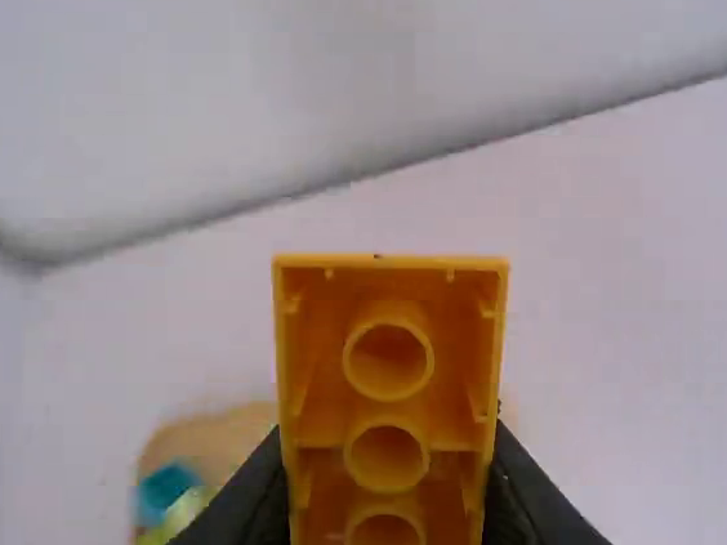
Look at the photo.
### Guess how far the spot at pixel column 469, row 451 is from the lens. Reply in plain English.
The spot at pixel column 469, row 451 has a depth from the camera of 7.9 centimetres.

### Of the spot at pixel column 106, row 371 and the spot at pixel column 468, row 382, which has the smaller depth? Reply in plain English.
Depth-wise, of the spot at pixel column 106, row 371 and the spot at pixel column 468, row 382, the nearer is the spot at pixel column 468, row 382.

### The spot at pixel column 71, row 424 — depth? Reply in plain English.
The estimated depth of the spot at pixel column 71, row 424 from the camera is 42.5 centimetres.

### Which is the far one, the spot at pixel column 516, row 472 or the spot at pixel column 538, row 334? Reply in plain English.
Out of the spot at pixel column 516, row 472 and the spot at pixel column 538, row 334, the one further from the camera is the spot at pixel column 538, row 334.

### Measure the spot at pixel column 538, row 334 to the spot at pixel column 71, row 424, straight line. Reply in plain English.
The spot at pixel column 538, row 334 and the spot at pixel column 71, row 424 sit about 38.0 centimetres from each other.

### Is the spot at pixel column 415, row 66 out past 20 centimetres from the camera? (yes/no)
Yes.

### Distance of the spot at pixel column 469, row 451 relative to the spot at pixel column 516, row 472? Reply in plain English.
Measured point to point, the spot at pixel column 516, row 472 and the spot at pixel column 469, row 451 are 1.0 centimetres apart.

